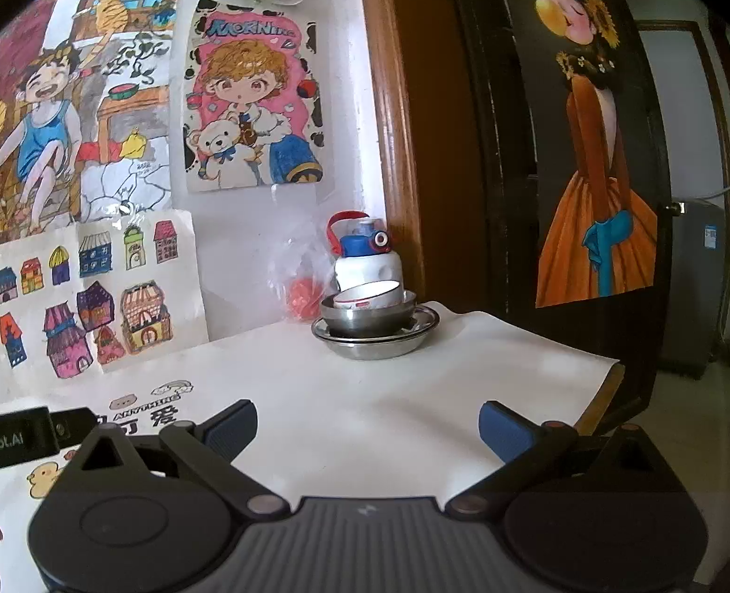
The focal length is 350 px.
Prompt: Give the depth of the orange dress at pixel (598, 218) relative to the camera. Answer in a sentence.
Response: The orange dress at pixel (598, 218) appears at a camera distance of 30 in.

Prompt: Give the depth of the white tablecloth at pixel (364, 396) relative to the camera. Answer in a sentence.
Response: The white tablecloth at pixel (364, 396) appears at a camera distance of 13 in.

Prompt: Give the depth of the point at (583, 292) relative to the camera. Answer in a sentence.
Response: The point at (583, 292) appears at a camera distance of 32 in.

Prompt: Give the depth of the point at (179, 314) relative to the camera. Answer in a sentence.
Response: The point at (179, 314) appears at a camera distance of 19 in.

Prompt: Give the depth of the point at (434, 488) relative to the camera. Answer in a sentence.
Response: The point at (434, 488) appears at a camera distance of 8 in.

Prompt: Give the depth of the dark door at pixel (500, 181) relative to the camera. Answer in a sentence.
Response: The dark door at pixel (500, 181) appears at a camera distance of 27 in.

